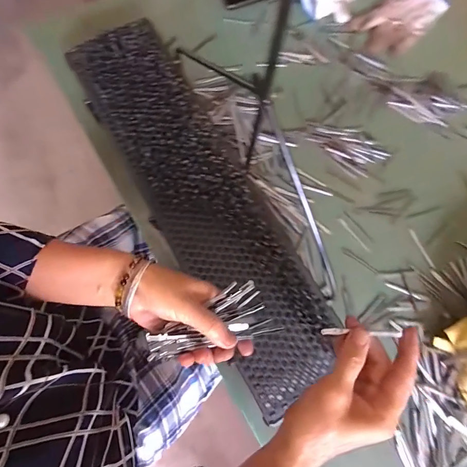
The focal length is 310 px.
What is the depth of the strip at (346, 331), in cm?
28.9
